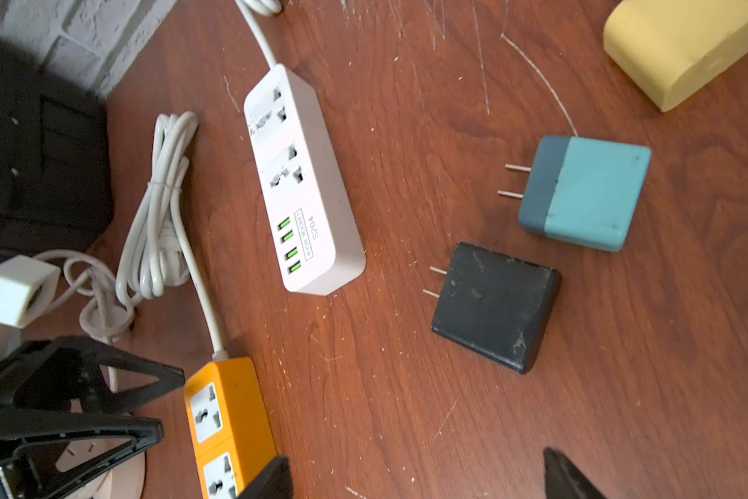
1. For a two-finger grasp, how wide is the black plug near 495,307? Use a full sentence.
For the black plug near 495,307, the width is 51 mm.
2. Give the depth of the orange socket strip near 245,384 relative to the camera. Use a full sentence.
Measured from the camera, the orange socket strip near 245,384 is 265 mm away.
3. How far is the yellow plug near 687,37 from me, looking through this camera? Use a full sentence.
The photo places the yellow plug near 687,37 at a depth of 131 mm.
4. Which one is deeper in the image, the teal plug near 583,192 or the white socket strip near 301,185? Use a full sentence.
From the camera's viewpoint, the farther of the white socket strip near 301,185 and the teal plug near 583,192 is the white socket strip.
